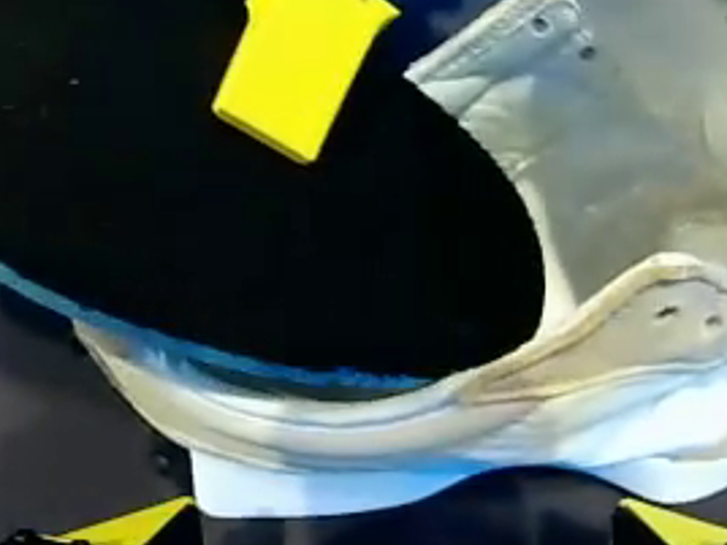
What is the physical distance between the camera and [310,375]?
0.090 metres

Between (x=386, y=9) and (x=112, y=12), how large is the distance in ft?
0.173

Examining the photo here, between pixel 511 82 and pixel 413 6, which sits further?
pixel 413 6

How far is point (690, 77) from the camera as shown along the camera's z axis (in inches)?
3.93

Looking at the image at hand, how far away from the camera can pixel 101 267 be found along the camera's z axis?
0.073m

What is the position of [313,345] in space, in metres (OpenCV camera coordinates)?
(-0.008, 0.011, 0.090)

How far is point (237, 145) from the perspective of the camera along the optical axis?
0.095 meters

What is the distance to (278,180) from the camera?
98 mm

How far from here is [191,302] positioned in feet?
0.262

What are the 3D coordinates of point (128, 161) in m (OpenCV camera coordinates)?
(-0.036, -0.017, 0.081)

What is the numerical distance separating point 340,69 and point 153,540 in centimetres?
9.0

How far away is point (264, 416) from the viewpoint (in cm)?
10.9

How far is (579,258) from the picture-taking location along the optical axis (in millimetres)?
163

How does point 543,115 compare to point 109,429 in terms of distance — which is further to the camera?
point 109,429

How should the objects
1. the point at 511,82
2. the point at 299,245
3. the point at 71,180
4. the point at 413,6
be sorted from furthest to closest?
the point at 413,6, the point at 511,82, the point at 299,245, the point at 71,180

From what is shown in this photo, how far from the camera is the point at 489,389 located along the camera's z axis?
99mm

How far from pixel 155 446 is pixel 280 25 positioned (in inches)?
6.00

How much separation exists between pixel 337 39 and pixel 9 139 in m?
0.062

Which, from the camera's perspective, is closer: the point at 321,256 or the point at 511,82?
the point at 321,256

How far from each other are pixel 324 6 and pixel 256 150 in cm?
3.1

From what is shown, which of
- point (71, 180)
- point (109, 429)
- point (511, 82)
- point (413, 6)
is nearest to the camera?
point (71, 180)

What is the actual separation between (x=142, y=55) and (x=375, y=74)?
0.052 meters

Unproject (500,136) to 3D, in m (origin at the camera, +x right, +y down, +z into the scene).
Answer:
(0.036, -0.036, 0.147)
